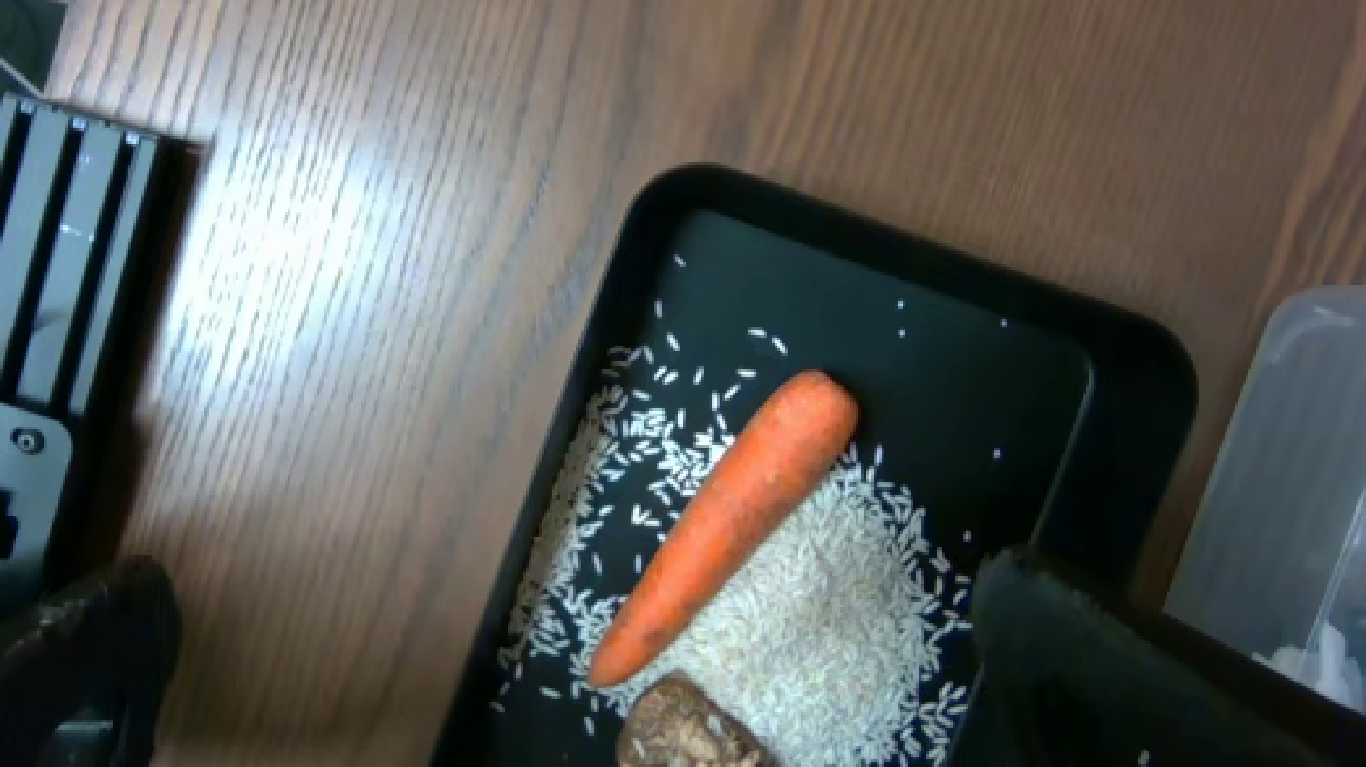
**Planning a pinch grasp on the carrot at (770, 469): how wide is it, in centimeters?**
It measures about 2.6 cm.

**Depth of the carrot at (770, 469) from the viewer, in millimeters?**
280 mm or so.

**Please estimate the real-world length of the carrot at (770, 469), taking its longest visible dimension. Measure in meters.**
About 0.133 m.

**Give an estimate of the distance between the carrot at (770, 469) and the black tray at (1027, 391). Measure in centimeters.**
That's roughly 10.0 cm.

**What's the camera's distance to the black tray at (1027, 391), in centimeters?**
Roughly 29.8 cm.

